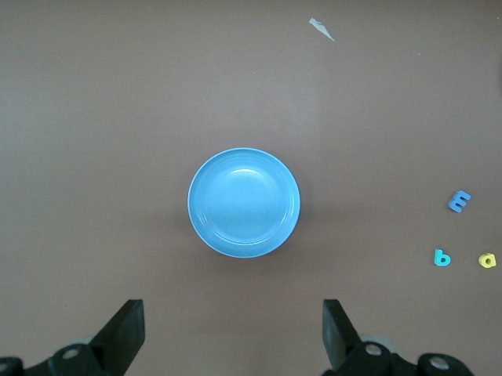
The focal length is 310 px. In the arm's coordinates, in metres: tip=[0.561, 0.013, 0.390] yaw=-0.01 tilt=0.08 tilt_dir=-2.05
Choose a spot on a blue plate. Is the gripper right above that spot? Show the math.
Blue plate: pixel (243, 193)
Going straight down, the gripper lands at: (255, 191)
Error right in the image ≈ -0.022 m
Error up in the image ≈ -0.004 m
Image right, in the arm's axes = (cos(yaw), sin(yaw)) = (cos(-0.01), sin(-0.01)) = (1.000, -0.010)
Image up, in the arm's axes = (-sin(yaw), cos(yaw)) = (0.010, 1.000)
Move = error right * image right + error up * image up = -0.022 * (1.000, -0.010) + (-0.004) * (0.010, 1.000) = (-0.022, -0.004) m
New position = tip + move = (0.561, 0.013) + (-0.022, -0.004) = (0.539, 0.009) m
Length of the move = sqrt((-0.022)^2 + (-0.004)^2) = 0.022 m
Lined up (within 0.02 m)? 0.022 >= 0.02, so no
